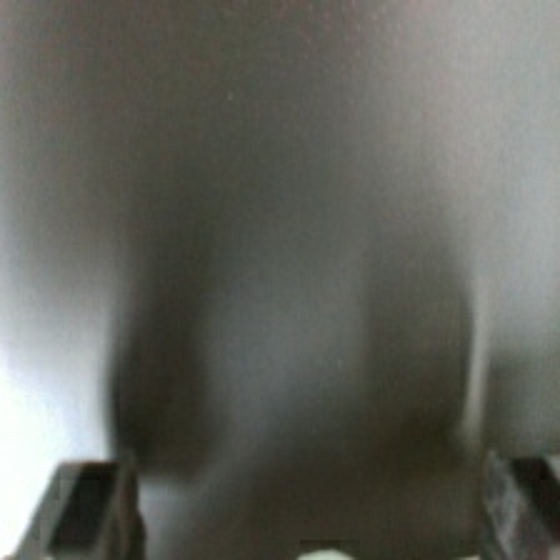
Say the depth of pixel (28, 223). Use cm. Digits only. 7.6
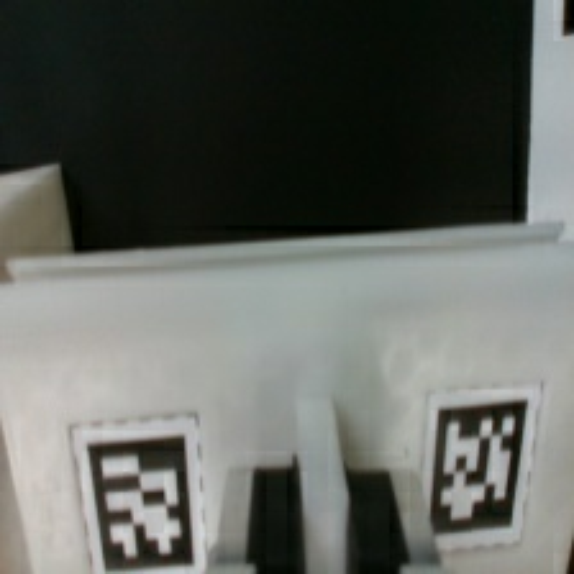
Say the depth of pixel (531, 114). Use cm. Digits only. 14.8
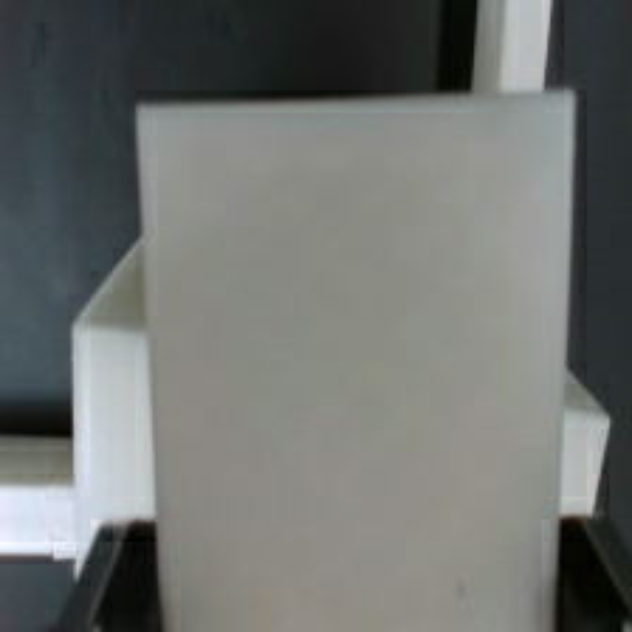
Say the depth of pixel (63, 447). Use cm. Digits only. 22.6
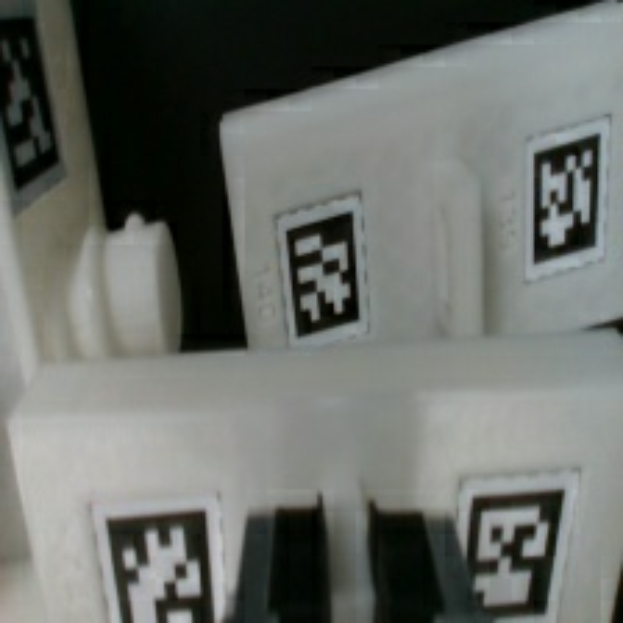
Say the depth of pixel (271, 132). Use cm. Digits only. 12.4
